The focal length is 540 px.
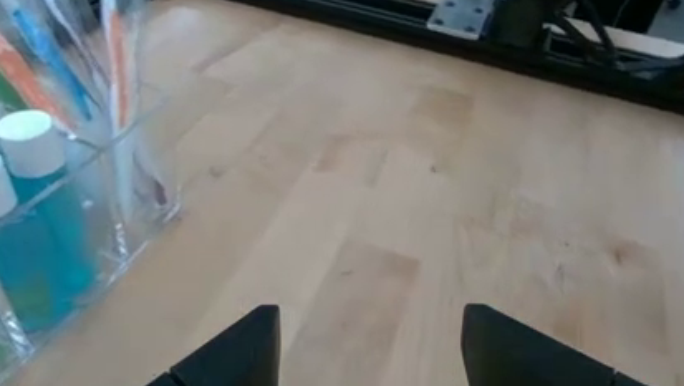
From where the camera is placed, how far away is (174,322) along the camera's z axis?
0.860ft

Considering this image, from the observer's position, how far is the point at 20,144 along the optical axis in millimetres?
212

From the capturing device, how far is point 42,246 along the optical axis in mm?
227

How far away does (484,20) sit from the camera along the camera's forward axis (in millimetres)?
540

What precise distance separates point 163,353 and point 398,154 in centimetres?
22.2

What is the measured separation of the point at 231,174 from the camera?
358 millimetres

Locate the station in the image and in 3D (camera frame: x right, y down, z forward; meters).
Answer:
[365, 381], at (0.011, 0.090, 0.250)

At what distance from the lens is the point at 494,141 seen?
1.403 feet

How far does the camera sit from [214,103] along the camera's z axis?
1.384 feet

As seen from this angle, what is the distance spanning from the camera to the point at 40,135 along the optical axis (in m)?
0.22

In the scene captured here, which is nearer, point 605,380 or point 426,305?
point 605,380

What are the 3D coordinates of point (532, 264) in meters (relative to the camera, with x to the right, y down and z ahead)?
(0.115, 0.043, 0.327)

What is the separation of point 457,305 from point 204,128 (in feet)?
0.73

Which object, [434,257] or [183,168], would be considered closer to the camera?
[434,257]

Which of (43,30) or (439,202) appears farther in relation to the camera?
(439,202)

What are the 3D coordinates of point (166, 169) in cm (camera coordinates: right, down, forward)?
(-10.8, -1.4, 32.5)

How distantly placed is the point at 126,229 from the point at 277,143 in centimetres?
14.0

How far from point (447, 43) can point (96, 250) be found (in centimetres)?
39.3
